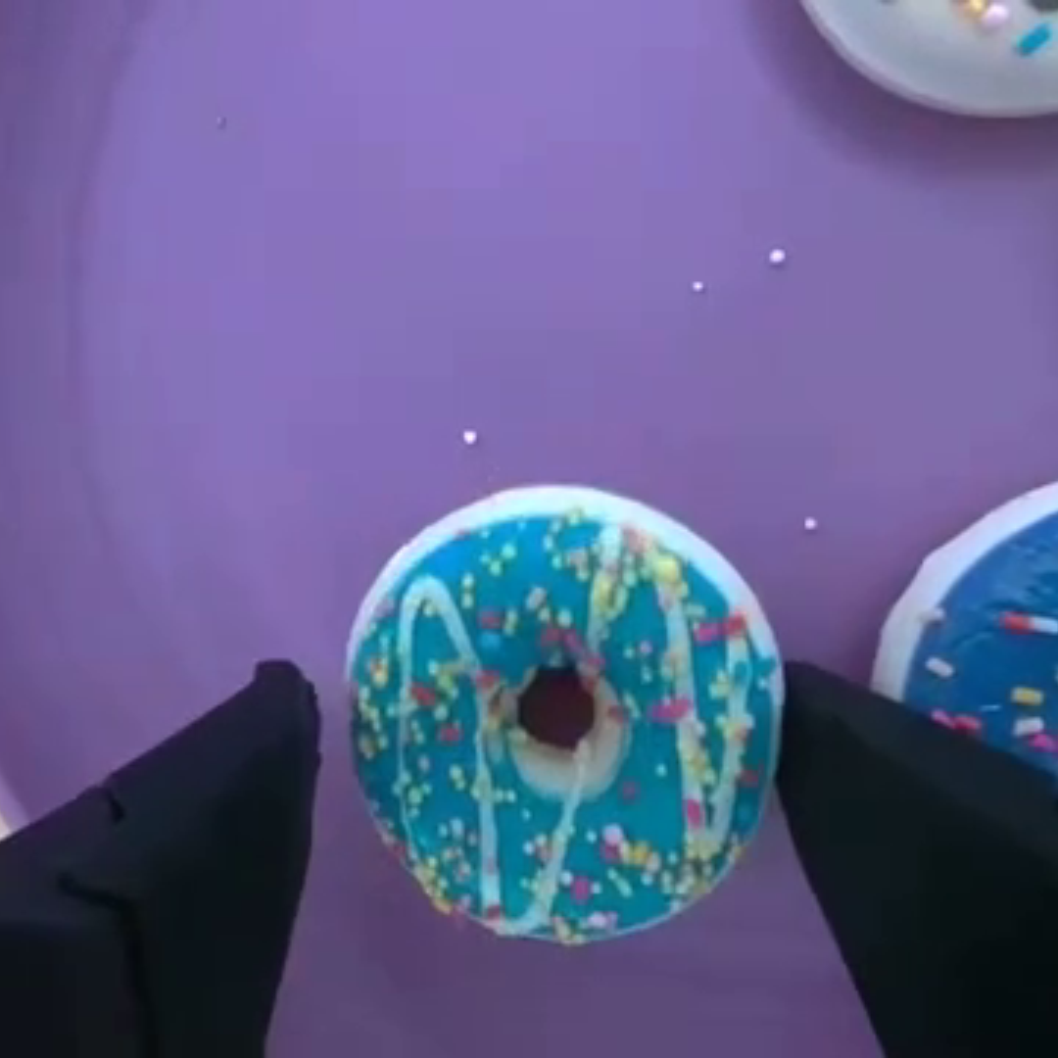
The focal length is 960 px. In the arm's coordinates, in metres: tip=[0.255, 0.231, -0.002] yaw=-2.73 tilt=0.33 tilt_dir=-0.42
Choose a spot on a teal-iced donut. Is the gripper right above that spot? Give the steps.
Teal-iced donut: pixel (559, 715)
Spot straight below the gripper: (557, 698)
Gap right in the image ~ 0.001 m
Gap up in the image ~ 0.000 m
Image right, in the arm's axes = (cos(yaw), sin(yaw)) = (cos(-2.73), sin(-2.73)) = (-0.916, -0.400)
Image up, in the arm's axes = (-sin(yaw), cos(yaw)) = (0.400, -0.916)
Move = gap right * image right + gap up * image up = 0.001 * (-0.916, -0.400) + 0.000 * (0.400, -0.916) = (-0.001, 0.000) m
New position = tip + move = (0.255, 0.231) + (-0.001, 0.000) = (0.254, 0.231) m
Distance to move = sqrt((-0.001)**2 + 0.000**2) = 0.001 m
Lined up (within 0.02 m)? 0.001 < 0.02, so yes
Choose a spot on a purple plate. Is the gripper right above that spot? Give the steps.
Purple plate: pixel (189, 324)
Spot straight below the gripper: (557, 698)
Gap right in the image ~ -0.043 m
Gap up in the image ~ 0.043 m
Image right, in the arm's axes = (cos(yaw), sin(yaw)) = (cos(-2.73), sin(-2.73)) = (-0.916, -0.400)
Image up, in the arm's axes = (-sin(yaw), cos(yaw)) = (0.400, -0.916)
Move = gap right * image right + gap up * image up = -0.043 * (-0.916, -0.400) + 0.043 * (0.400, -0.916) = (0.057, -0.022) m
New position = tip + move = (0.255, 0.231) + (0.057, -0.022) = (0.312, 0.209) m
Distance to move = sqrt(0.057**2 + (-0.022)**2) = 0.061 m
Lined up (within 0.02 m)? 0.061 >= 0.02, so no
